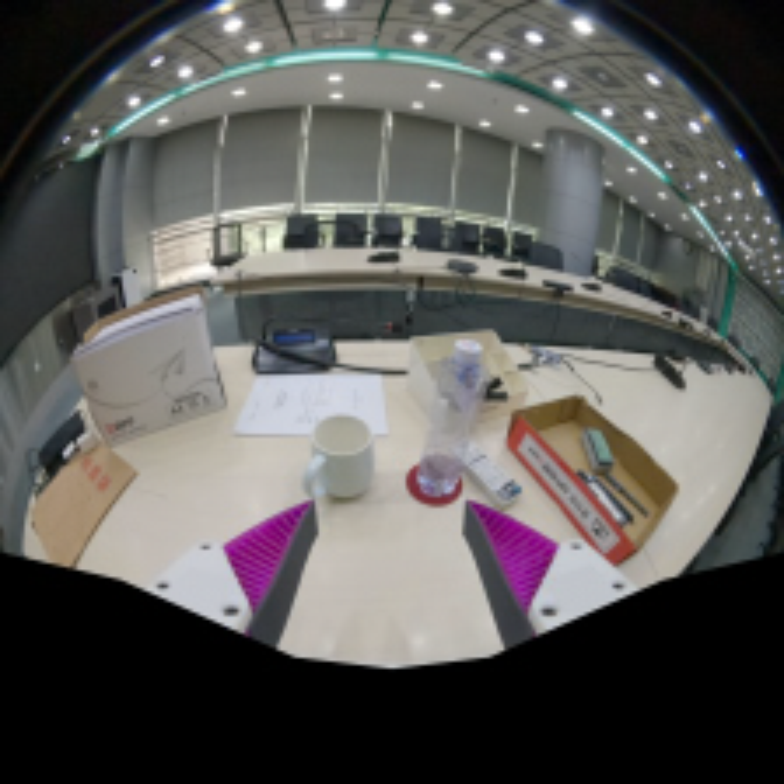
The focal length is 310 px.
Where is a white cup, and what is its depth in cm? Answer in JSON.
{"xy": [344, 460], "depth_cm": 37.7}
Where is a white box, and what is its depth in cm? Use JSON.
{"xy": [145, 369], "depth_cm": 41.8}
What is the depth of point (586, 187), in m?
2.902
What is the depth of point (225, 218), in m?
3.749
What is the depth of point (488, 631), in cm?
26.4
